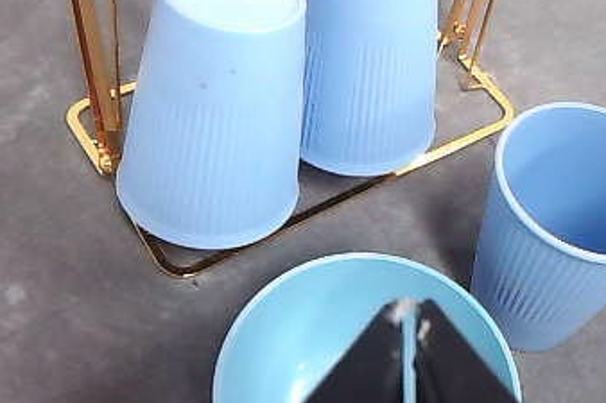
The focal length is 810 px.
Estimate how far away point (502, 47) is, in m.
0.548
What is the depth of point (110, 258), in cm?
39.5
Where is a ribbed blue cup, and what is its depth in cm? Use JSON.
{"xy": [210, 160], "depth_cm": 32.8}
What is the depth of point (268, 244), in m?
0.416
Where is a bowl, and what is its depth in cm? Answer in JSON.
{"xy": [285, 339], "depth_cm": 34.9}
